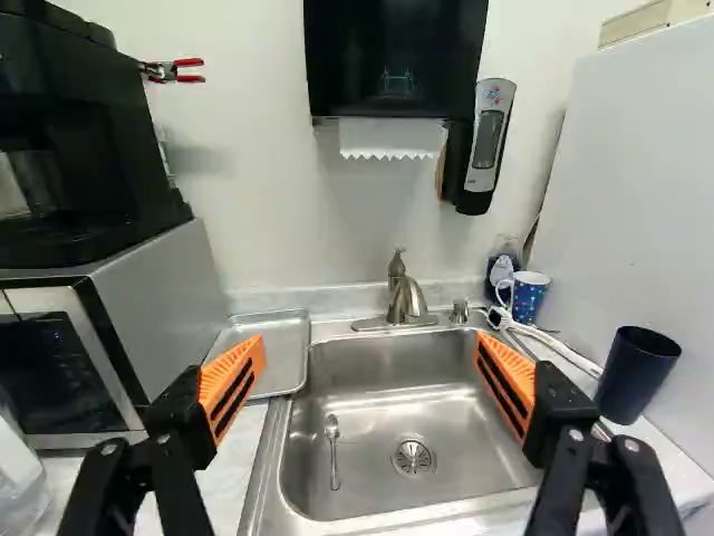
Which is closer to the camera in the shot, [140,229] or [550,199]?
[140,229]

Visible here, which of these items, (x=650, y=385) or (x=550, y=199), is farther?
(x=550, y=199)

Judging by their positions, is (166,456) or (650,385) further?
(650,385)

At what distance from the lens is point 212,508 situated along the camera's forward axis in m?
0.374

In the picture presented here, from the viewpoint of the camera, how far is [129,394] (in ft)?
1.285

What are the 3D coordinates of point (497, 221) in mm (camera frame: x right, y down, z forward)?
(393, -174, 809)

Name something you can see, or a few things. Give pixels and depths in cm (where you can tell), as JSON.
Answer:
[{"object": "blue patterned mug", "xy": [528, 297], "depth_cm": 72.4}, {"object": "shallow metal tray", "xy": [272, 338], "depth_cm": 72.3}, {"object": "spoon-like utensil", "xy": [334, 450], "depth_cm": 65.5}, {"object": "faucet", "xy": [404, 297]}, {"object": "dark tapered cup", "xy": [637, 374], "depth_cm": 43.6}, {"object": "steel sink", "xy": [384, 448], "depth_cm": 67.0}]

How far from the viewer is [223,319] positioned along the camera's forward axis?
74.7cm

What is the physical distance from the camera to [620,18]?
503 millimetres

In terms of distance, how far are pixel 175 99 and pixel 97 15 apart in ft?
0.650

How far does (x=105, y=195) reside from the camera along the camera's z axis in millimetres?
413

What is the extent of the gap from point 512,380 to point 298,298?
28.68 inches

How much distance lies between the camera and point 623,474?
0.093 m

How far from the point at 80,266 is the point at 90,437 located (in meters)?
0.279

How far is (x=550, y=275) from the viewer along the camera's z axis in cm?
72.5

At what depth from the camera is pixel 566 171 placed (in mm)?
660

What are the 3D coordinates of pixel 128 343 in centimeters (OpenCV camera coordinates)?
(-35.5, 9.6, 39.0)

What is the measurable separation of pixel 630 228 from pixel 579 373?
1.079 feet
